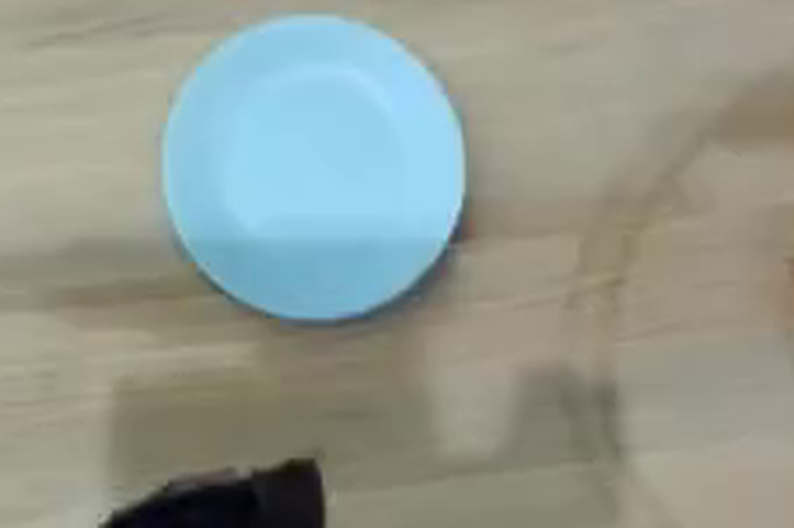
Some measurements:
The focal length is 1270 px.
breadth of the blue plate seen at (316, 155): 11 centimeters.
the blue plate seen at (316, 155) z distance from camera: 49 centimeters.
